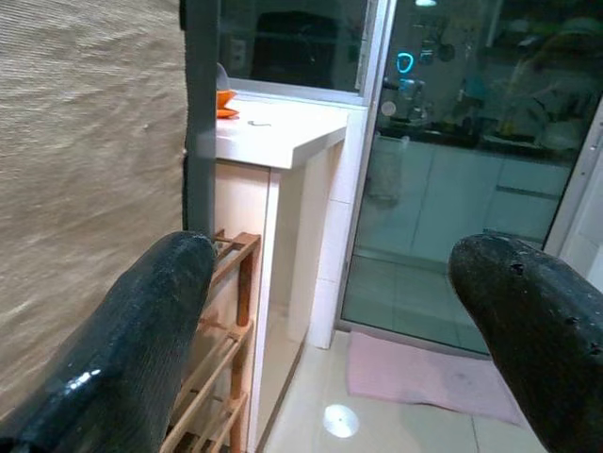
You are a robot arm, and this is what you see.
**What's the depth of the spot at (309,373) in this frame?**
116.5 cm

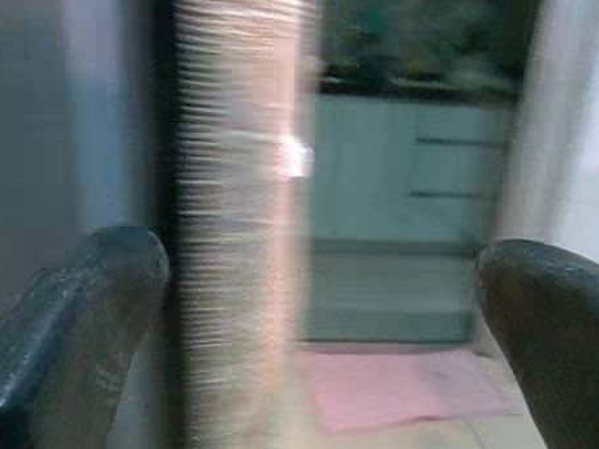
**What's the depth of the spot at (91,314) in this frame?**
7.0 cm

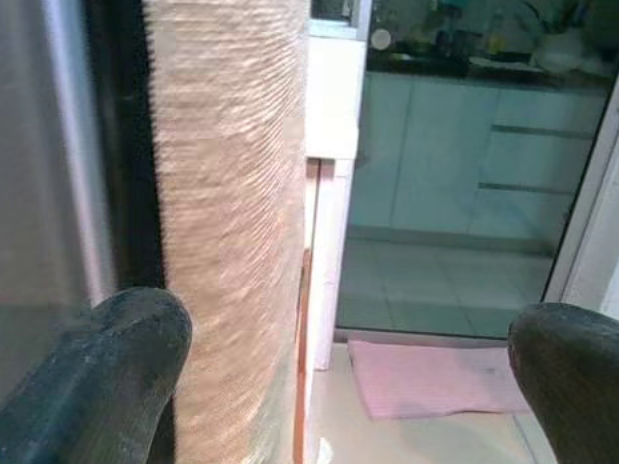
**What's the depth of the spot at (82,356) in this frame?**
7.0 cm

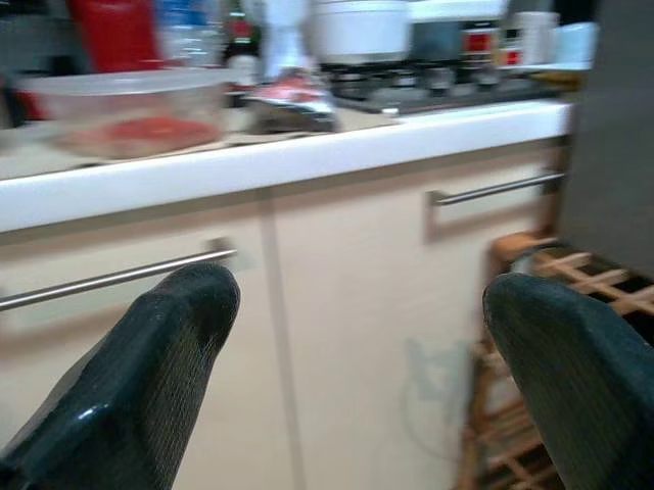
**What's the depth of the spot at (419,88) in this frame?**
51.8 cm

